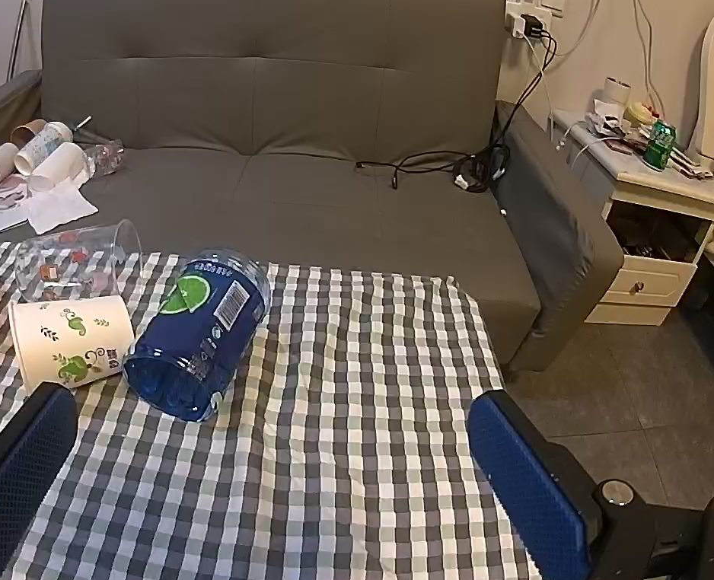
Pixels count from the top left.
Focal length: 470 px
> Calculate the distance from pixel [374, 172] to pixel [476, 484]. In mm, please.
848 millimetres
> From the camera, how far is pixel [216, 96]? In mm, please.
987 millimetres
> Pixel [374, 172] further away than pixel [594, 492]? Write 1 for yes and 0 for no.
1
